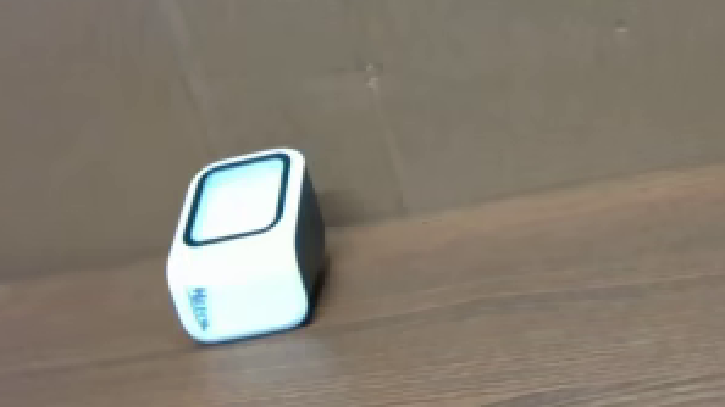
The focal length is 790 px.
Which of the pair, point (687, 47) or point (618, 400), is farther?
point (687, 47)

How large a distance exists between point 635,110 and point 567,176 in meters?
0.075

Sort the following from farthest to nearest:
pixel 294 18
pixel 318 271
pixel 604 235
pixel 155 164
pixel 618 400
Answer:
1. pixel 155 164
2. pixel 294 18
3. pixel 318 271
4. pixel 604 235
5. pixel 618 400

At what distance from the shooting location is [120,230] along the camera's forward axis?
74.9 centimetres

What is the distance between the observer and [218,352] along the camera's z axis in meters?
0.540

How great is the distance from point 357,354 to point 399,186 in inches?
8.10

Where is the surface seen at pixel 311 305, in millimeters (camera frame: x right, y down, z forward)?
(-32, 69, 537)

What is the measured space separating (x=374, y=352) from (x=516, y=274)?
109 mm

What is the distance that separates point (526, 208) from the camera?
1.979 ft

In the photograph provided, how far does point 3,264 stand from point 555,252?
1.776 feet

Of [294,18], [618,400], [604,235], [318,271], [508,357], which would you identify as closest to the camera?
[618,400]

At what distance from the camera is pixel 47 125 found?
2.367 feet

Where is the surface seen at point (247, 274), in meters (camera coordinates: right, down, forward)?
(-0.072, 0.046, 0.526)

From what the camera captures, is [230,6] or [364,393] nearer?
[364,393]

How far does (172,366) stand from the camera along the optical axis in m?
0.542

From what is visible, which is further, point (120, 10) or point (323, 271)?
point (120, 10)

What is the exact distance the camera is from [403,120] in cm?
63.5

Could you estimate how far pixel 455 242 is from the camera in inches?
23.07

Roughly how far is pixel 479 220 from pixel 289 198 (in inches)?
5.93

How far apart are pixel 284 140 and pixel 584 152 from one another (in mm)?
245

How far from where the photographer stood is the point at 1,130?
0.736m

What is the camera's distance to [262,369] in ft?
1.650

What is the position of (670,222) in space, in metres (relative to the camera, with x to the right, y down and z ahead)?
(0.210, 0.013, 0.516)
